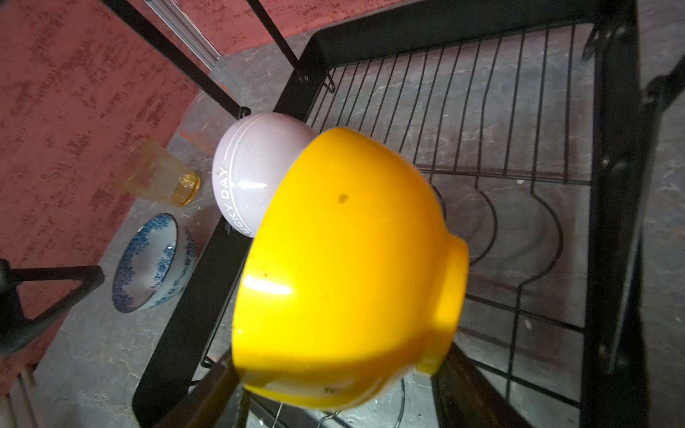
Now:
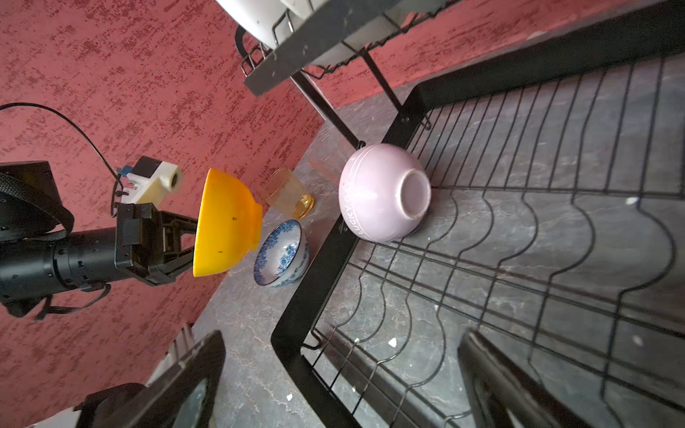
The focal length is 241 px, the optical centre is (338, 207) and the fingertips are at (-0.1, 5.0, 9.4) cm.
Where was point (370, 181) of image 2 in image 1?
[254, 168]
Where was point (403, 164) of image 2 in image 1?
[298, 141]
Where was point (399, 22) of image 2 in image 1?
out of view
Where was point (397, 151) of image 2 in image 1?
[290, 123]
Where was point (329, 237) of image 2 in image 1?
[214, 239]
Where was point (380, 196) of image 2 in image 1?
[269, 187]
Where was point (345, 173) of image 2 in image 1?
[218, 157]
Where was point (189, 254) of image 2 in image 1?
out of view
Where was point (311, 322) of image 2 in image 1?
[199, 352]
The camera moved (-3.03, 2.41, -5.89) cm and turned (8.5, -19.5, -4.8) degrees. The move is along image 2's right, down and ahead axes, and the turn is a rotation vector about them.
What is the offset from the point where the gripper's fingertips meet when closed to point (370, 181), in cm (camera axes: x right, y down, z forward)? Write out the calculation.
Match in image 1: (254, 168)
Lens distortion: small
With the camera's turn undone = (254, 168) rotated by (-8.5, 19.5, 4.8) degrees = (342, 202)
Shift in x = 342 - 370 = -28 px
Pixels from centre = 342 - 338 = 4 px
Depth = (focal length · move right - pixels from centre · move ahead) / shift = (241 · (-3.03) - 4 · (-5.89)) / (-28) = (-730.23 - (-23.56)) / (-28) = -706.67 / (-28) = 25.2 cm
Right of the camera = (x - centre x) · depth / focal length = (370 - 338) · 25.2 / 241 = 3.3 cm
Down from the camera = (y - centre y) · depth / focal length = (181 - 207) · 25.2 / 241 = -2.7 cm
From the fingertips = (right, down, depth) - fingertips = (3.3, -2.7, 25.2) - (-0.1, 5.0, 9.4) = (3.4, -7.7, 15.8) cm
Between the fingers? no
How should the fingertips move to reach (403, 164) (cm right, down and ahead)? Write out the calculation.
Match in image 1: (298, 141)
Lens distortion: small
With the camera's turn undone = (298, 141) rotated by (-8.5, 19.5, 4.8) degrees = (385, 179)
Shift in x = 385 - 403 = -18 px
Pixels from centre = 385 - 338 = 47 px
Depth = (focal length · move right - pixels from centre · move ahead) / shift = (241 · (-3.03) - 47 · (-5.89)) / (-18) = (-730.23 - (-276.83)) / (-18) = -453.4 / (-18) = 25.2 cm
Right of the camera ≈ 6.8 cm
Down from the camera ≈ -4.2 cm
From the fingertips = (right, down, depth) - fingertips = (6.8, -4.2, 25.2) - (-0.1, 5.0, 9.4) = (6.9, -9.2, 15.8) cm
Between the fingers? no
